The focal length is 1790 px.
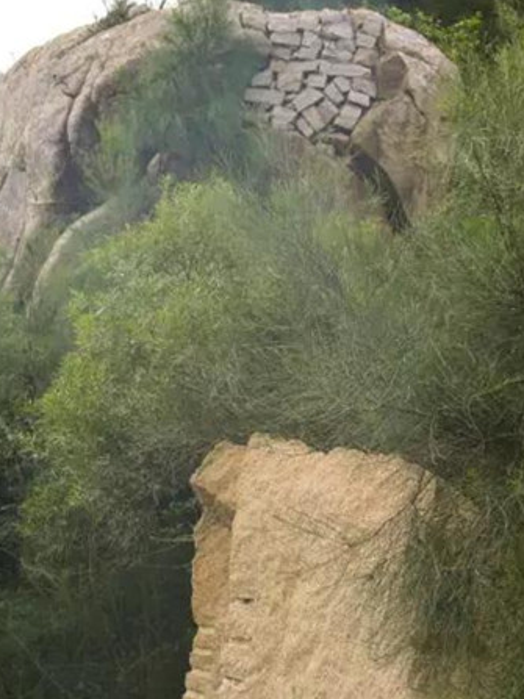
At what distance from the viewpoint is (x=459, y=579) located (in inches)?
379

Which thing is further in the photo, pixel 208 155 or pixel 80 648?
pixel 208 155

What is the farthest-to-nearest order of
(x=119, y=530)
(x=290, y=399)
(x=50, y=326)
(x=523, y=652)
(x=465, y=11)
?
(x=465, y=11) → (x=50, y=326) → (x=119, y=530) → (x=290, y=399) → (x=523, y=652)

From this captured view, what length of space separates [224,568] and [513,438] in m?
2.99

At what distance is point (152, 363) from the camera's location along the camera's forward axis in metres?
14.2

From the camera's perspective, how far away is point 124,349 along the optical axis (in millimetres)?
14757

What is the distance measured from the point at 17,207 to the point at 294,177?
6.06 metres

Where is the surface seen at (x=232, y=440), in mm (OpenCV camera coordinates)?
(-215, 653, 12928)

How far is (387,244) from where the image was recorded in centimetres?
1401

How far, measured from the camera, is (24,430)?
57.7 feet

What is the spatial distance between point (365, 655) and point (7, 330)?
9.23m

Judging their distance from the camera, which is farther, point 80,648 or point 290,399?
point 80,648

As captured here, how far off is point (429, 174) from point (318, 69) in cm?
340

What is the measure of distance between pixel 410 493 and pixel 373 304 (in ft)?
7.16

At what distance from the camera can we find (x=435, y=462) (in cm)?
1012

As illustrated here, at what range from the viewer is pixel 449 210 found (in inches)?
506

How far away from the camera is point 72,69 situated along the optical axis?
77.4 ft

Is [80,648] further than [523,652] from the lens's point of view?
Yes

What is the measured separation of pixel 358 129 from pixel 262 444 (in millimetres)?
9798

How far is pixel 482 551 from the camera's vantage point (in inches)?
378

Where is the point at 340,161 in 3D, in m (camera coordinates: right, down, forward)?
(0.90, -2.15, 20.45)

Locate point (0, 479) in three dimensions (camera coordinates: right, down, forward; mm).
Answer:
(-2567, 1275, 17578)

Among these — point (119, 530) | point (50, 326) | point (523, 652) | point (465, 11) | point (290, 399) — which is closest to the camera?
point (523, 652)
